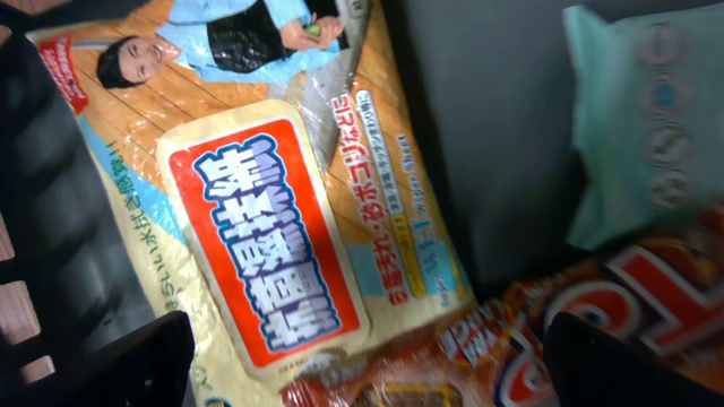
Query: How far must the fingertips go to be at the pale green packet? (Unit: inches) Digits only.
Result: 4.8
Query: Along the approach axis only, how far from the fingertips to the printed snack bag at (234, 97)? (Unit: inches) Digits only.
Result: 2.1
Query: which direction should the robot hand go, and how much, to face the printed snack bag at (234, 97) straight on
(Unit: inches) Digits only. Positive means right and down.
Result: -1.7, -2.0
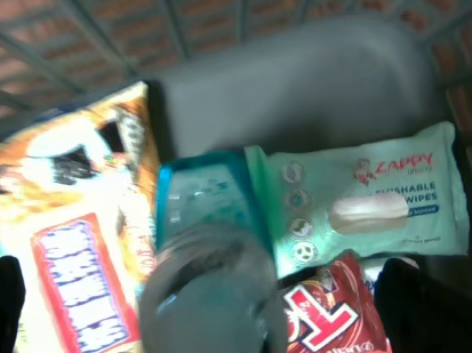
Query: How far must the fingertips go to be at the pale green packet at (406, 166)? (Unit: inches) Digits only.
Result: 6.5
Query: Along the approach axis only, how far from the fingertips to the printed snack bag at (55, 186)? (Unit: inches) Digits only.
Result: 4.3
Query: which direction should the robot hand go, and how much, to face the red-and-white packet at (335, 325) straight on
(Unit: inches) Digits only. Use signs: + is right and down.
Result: 3.0, 4.0
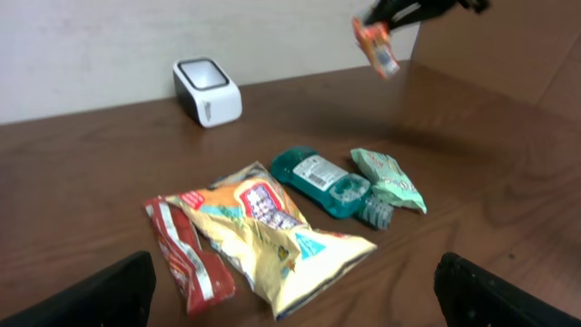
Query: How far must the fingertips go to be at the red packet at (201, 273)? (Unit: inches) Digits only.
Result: 7.9
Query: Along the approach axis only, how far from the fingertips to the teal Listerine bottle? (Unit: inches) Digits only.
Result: 9.8
